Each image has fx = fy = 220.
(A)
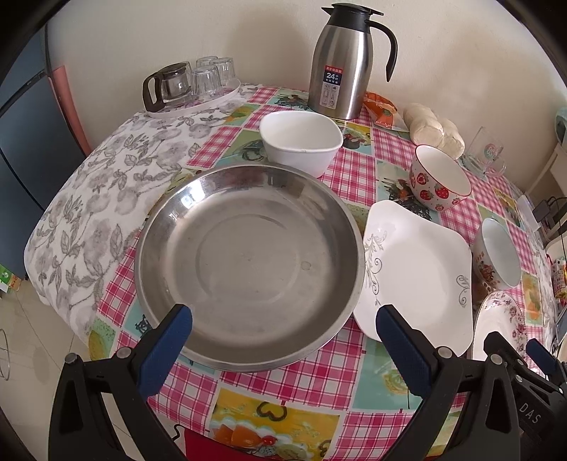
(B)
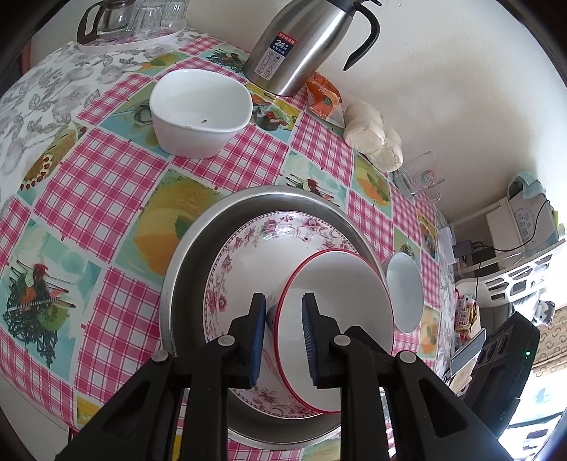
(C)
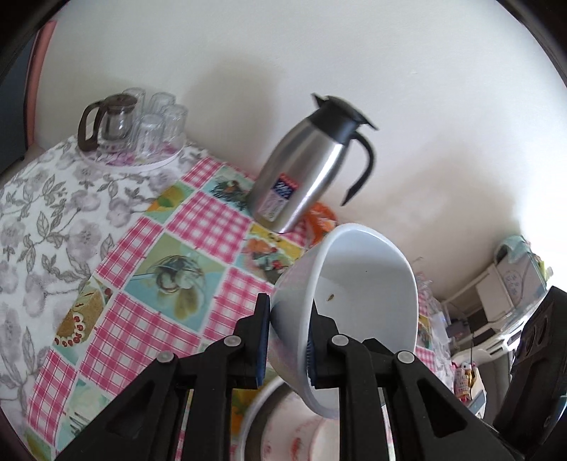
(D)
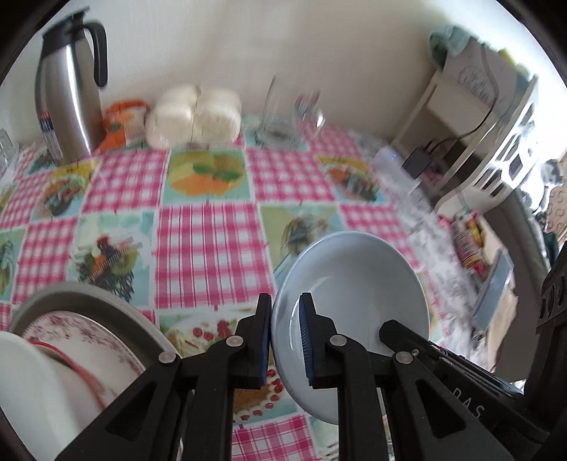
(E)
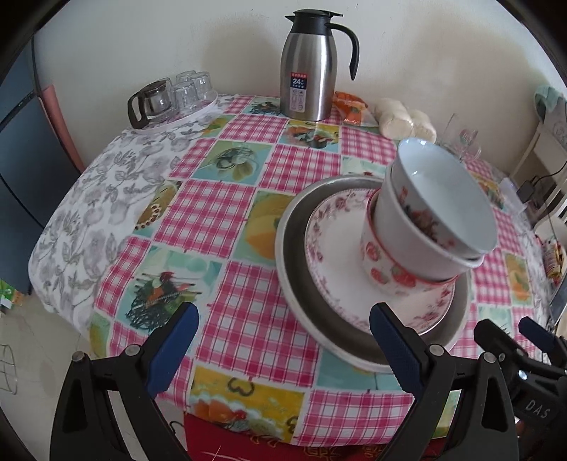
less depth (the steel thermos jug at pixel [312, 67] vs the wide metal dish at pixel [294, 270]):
wide metal dish
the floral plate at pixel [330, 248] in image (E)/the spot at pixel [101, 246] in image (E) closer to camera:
floral plate at pixel [330, 248] in image (E)
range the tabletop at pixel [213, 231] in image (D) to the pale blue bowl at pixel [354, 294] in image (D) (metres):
0.166
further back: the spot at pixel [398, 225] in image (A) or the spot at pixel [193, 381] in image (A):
spot at pixel [398, 225] in image (A)
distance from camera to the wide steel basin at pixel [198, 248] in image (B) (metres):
0.137
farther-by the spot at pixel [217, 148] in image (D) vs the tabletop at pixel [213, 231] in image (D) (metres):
0.074
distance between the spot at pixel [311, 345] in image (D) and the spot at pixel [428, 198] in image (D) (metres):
0.515
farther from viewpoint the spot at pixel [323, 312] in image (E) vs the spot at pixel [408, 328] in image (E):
spot at pixel [323, 312] in image (E)
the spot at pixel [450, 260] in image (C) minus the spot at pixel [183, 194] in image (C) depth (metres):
0.241
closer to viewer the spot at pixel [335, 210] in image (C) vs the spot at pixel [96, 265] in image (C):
spot at pixel [96, 265] in image (C)
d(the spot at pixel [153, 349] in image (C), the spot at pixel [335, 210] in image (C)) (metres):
0.525
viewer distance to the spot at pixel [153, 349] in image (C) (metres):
0.202
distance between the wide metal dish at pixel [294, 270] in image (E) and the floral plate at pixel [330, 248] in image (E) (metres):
0.061
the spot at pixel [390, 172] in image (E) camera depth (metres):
0.147
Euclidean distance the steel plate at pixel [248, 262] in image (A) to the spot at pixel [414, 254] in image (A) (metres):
0.200
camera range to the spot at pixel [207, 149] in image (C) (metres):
0.501
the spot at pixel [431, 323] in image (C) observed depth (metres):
0.555
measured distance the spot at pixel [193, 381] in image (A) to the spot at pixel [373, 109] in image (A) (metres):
0.572
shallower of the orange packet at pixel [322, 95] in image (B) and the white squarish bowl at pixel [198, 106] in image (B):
white squarish bowl
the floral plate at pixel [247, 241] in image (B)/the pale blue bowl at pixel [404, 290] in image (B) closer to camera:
floral plate
